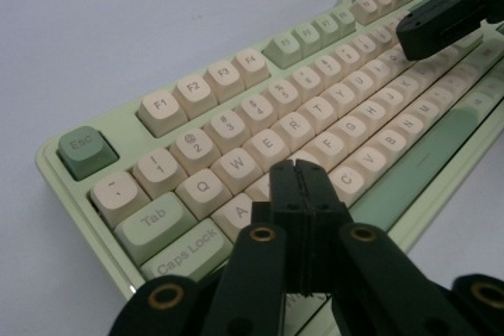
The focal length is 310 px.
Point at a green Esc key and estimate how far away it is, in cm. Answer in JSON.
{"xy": [86, 149], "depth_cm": 12.6}
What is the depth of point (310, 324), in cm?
9.5
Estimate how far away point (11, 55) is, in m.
0.208
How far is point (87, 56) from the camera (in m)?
0.214
